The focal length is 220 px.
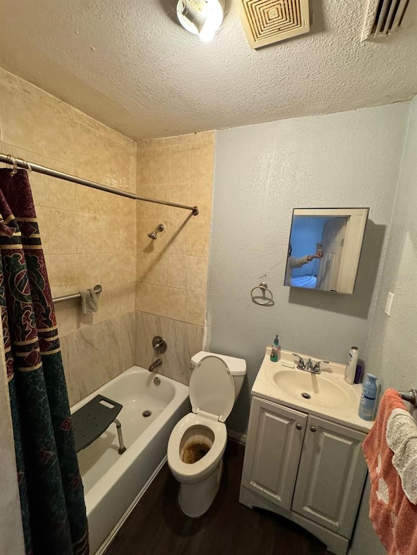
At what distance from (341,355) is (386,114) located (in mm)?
1390

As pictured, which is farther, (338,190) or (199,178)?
(199,178)

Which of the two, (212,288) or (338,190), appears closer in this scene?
(338,190)

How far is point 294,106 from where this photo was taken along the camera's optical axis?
123cm

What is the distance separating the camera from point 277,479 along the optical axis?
1.25 m

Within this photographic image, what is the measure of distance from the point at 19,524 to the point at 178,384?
153cm

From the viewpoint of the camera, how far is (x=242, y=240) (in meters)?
1.58

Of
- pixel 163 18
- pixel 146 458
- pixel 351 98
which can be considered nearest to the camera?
pixel 163 18

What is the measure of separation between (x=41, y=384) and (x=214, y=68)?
1.37 m

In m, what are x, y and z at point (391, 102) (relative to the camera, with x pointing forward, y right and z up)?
(1.14, 0.96, 0.92)

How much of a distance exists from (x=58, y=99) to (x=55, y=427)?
1685mm

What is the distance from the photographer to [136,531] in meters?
1.22

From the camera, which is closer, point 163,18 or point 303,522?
point 163,18

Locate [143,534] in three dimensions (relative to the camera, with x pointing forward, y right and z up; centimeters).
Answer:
(120, -36, -142)

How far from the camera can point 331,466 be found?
111 cm

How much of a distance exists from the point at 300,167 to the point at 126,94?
1.09 m

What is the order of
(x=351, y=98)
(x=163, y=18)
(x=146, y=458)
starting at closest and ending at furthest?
(x=163, y=18) < (x=351, y=98) < (x=146, y=458)

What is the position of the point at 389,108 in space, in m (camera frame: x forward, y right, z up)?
(1.16, 0.96, 0.89)

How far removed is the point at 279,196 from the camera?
145 centimetres

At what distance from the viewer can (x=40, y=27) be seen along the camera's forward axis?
826 millimetres

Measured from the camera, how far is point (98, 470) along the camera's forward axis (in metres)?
1.42

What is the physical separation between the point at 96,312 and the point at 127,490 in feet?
3.71

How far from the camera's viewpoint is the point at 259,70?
3.18 ft
